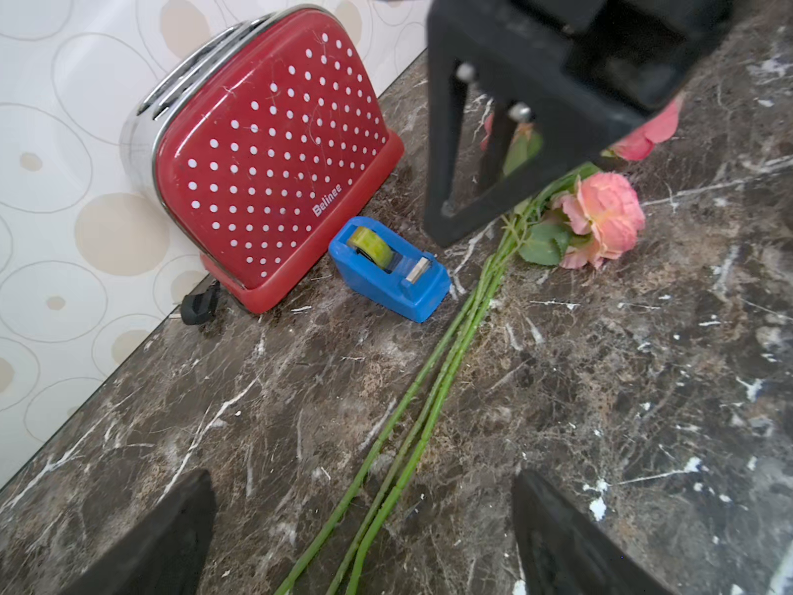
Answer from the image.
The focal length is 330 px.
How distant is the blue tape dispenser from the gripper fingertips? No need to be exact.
9in

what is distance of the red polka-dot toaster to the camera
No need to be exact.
12in

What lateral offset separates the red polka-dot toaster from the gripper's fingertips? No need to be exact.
4in to the left

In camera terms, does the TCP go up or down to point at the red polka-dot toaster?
up

